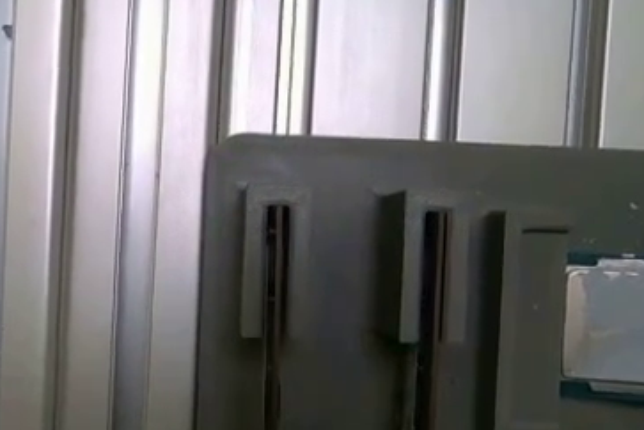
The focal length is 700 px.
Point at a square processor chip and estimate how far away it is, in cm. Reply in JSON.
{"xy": [634, 347], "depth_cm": 17.3}
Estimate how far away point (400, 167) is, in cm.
17.7
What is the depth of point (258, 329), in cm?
17.1
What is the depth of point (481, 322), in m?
0.18
